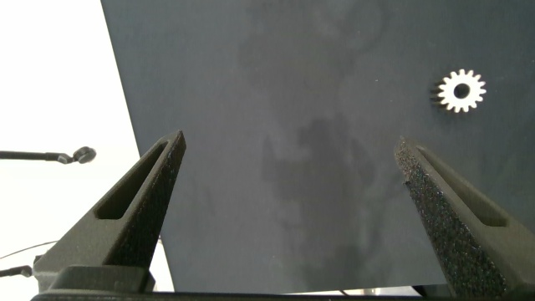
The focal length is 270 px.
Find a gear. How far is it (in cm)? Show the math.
Pixel: (461, 91)
Edge pixels: (459, 69), (464, 111)
Apparent size = sqrt((464 - 459)^2 + (111 - 69)^2) = 42 px
Physical size ≈ 4.2 cm
Depth = focal length * physical size / apparent size = 270 * 4.2 / 42 = 27.0 cm
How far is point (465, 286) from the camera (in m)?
0.078
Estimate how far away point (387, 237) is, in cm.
33.1
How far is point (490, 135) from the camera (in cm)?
29.4
